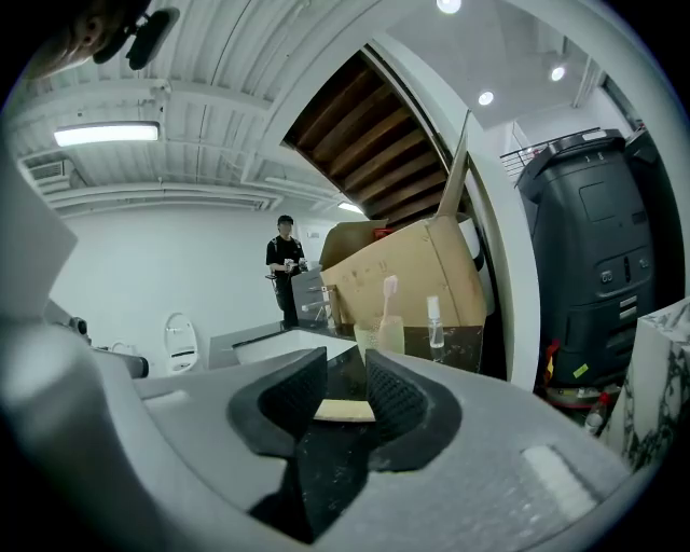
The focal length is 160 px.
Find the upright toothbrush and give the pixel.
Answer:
[387,298]

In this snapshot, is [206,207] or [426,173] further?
[206,207]

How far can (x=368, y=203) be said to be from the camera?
7.172ft

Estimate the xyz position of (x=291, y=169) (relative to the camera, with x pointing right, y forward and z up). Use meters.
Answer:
(-0.791, 2.090, 1.506)

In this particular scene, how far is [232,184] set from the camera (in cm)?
203.5

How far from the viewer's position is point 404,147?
53.59 inches

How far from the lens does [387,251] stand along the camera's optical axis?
1.419 ft

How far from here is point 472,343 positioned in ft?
0.847

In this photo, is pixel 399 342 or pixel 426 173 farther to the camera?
pixel 426 173

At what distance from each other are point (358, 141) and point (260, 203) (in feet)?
5.931

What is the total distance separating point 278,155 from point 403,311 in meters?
2.114

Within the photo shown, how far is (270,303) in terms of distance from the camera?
233.8 cm

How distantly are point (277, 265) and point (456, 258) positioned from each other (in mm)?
1725

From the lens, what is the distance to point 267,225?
2.552m

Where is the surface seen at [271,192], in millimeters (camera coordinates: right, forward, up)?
(-1136, 2212, 1223)

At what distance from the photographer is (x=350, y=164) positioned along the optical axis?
1702 millimetres

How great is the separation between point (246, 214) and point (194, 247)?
3.132 feet

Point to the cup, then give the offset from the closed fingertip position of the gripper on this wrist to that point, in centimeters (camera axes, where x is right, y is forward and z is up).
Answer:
(381, 337), offset (5.8, 11.5, -4.1)

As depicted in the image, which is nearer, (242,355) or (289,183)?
(242,355)
